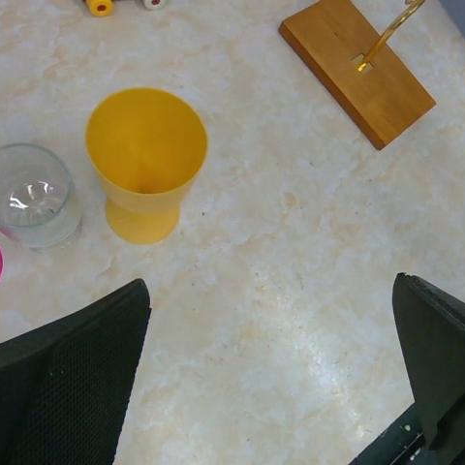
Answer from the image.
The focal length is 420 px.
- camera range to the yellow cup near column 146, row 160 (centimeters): 37
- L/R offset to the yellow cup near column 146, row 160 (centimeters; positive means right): -11
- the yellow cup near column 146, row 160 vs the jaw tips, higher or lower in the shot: higher
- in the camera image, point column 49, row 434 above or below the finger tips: below
